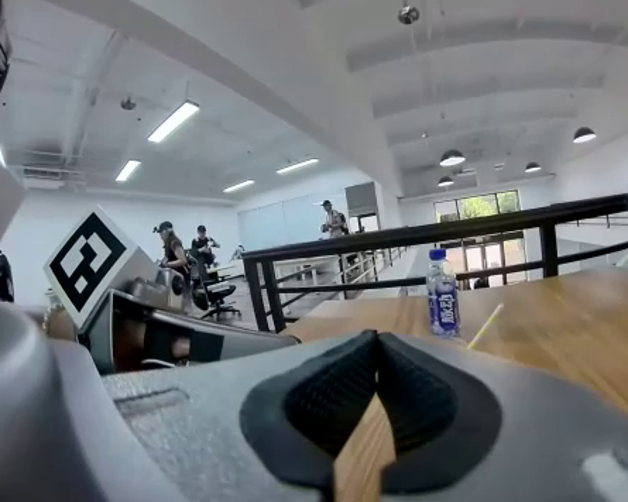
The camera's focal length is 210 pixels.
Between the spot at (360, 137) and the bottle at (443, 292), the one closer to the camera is the bottle at (443, 292).
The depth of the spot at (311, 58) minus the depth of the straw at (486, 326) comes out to 144 centimeters.
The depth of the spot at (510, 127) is 332 centimeters.
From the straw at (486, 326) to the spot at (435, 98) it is 465 centimeters.
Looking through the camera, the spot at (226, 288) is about 336 centimeters away.
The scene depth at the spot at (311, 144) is 479 centimeters.
